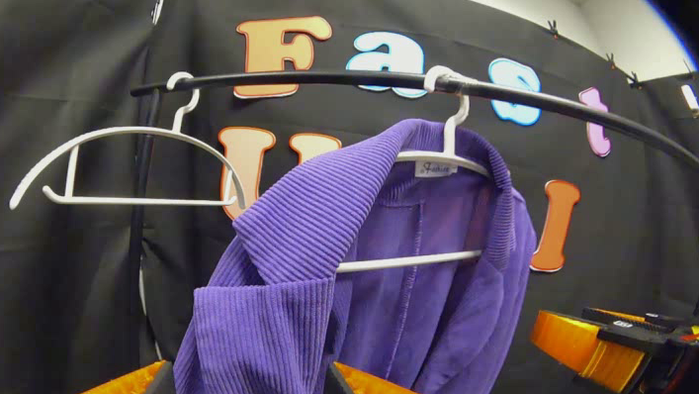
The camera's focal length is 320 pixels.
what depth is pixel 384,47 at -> 81.3 cm
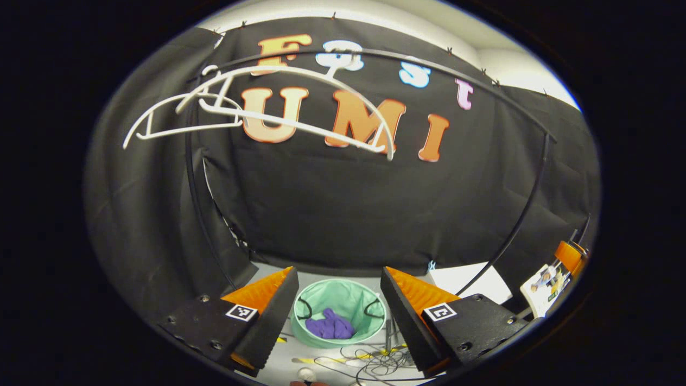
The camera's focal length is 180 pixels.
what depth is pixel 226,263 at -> 83.1 cm
